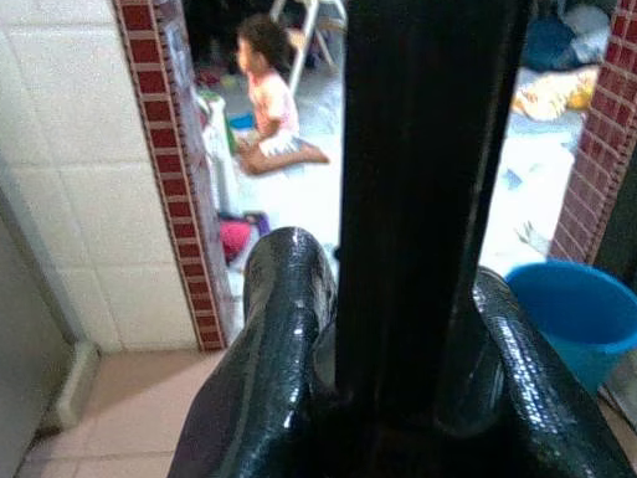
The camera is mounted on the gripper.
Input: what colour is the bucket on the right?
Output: the bucket is blue.
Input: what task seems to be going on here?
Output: unclear, maybe moving through a doorway
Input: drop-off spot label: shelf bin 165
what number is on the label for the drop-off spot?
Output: bin 165
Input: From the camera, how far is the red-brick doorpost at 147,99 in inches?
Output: ~35.6 inches
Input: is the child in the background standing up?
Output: no, the child is sitting on the floor.
